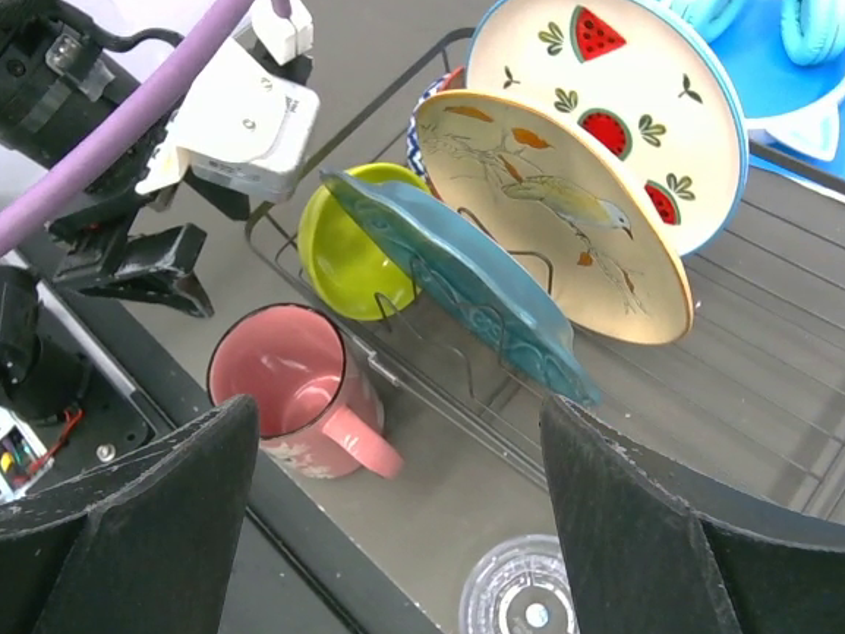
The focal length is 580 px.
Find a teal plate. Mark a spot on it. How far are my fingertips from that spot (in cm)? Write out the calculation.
Where the fingertips would meet: at (398, 406), depth ≈ 14.9 cm
Teal plate: at (423, 235), depth ≈ 24.6 cm
Ahead = object depth - fingertip depth = 24.6 - 14.9 = 9.7 cm
Right of the fingertips ≈ 0.8 cm
Down from the fingertips ≈ -6.0 cm
Distance = √(ahead² + right² + down²) = √(9.7² + 0.8² + (-6.0)²) = 11.4 cm
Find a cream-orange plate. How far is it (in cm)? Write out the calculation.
Location: (532, 177)
Edge pixels: (440, 94), (688, 328)
Size in the image = √((688 - 440)² + (328 - 94)²) = 341 px
True size ≈ 18.3 cm
Depth = focal length · true size / size in the image = 580 · 18.3 / 341 = 31.1 cm
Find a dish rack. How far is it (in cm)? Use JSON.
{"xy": [766, 400], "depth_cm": 39.6}
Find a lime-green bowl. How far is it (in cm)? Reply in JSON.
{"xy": [346, 268], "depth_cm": 42.0}
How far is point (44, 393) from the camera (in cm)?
44.1
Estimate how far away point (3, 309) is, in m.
0.387
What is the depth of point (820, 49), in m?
0.475
